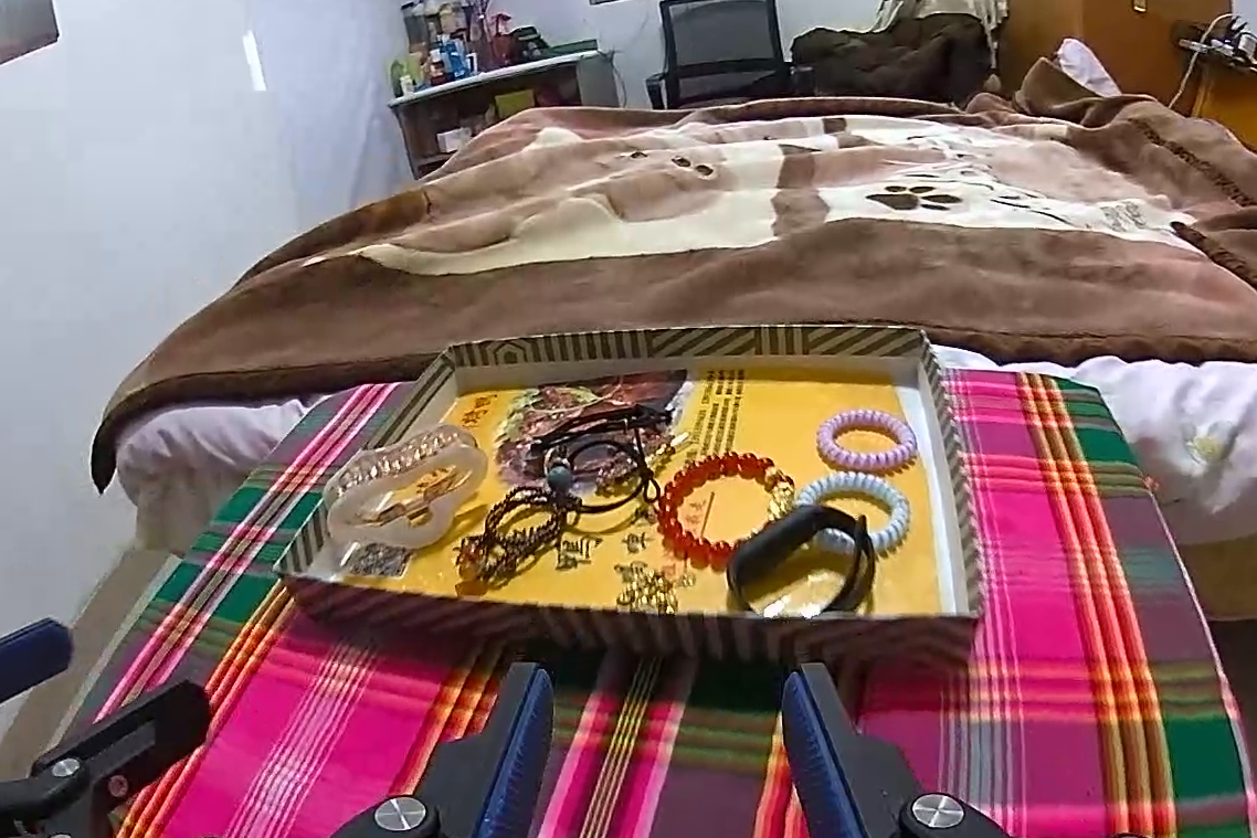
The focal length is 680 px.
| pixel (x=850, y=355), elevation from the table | 1.5 centimetres. |
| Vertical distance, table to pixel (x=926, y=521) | 0.0 centimetres. |
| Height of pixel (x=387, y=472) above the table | 4.8 centimetres. |
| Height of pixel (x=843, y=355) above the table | 1.5 centimetres. |
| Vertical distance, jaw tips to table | 11.4 centimetres. |
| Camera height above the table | 22.6 centimetres. |
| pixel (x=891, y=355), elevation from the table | 1.6 centimetres. |
